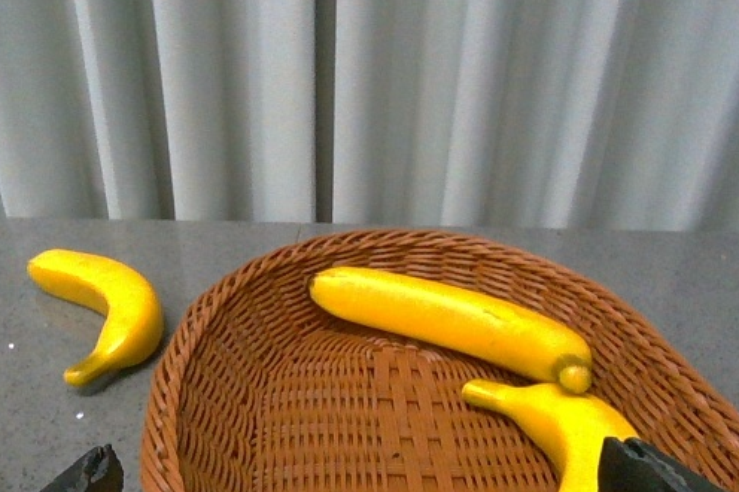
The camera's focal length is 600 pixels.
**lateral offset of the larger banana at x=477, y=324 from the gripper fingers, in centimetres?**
10.3 cm to the right

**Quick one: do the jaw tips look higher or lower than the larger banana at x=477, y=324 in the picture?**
lower

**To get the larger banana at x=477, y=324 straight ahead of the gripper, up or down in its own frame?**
down

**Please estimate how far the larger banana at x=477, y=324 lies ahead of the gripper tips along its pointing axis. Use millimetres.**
237 mm

